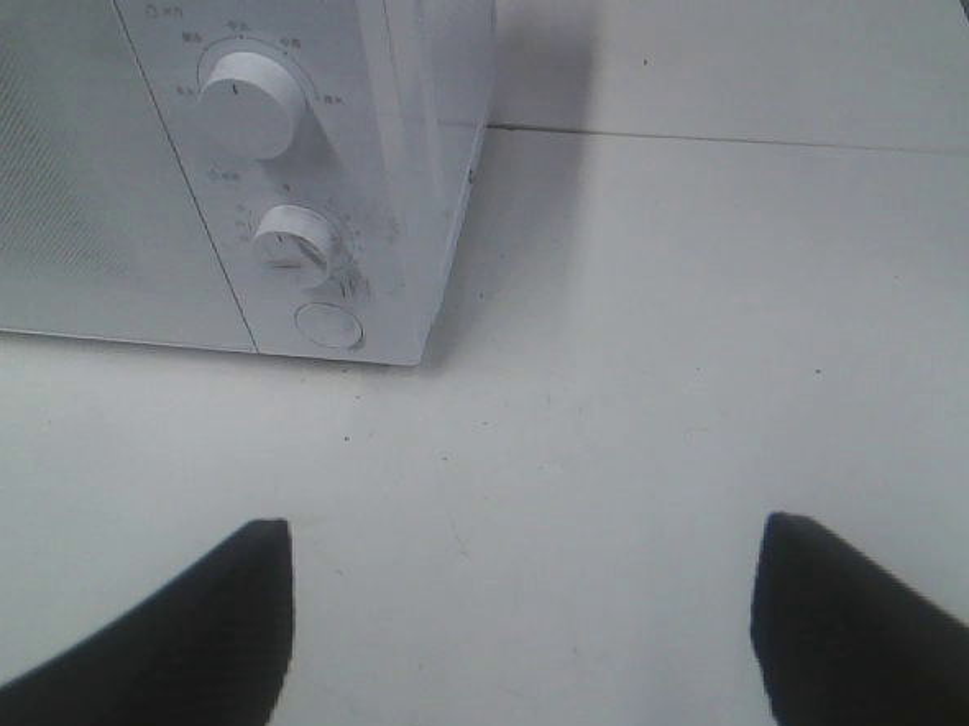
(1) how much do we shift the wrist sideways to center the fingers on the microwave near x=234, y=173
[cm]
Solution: Left 12.1 cm.
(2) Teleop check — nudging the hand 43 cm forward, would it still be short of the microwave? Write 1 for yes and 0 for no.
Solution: 0
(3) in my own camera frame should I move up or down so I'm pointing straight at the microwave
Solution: Up.
